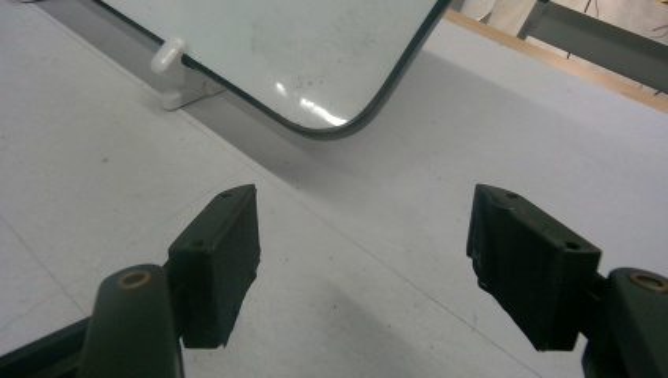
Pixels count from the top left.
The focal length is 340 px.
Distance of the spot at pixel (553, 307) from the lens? 6.9 centimeters
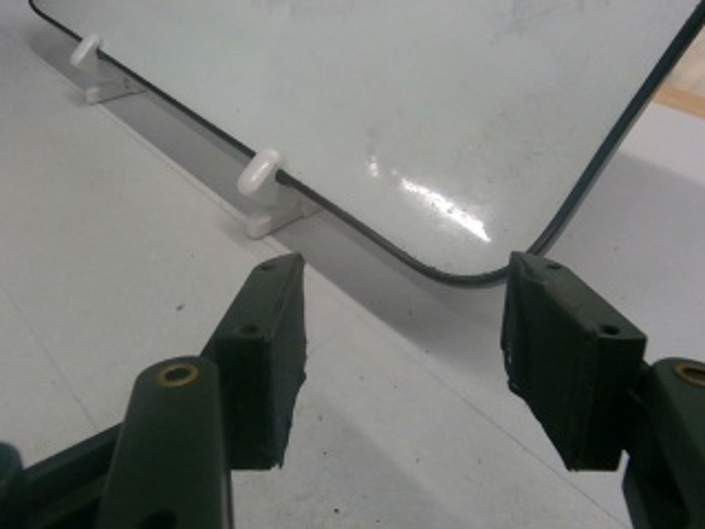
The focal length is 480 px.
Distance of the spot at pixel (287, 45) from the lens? 21.7 centimeters
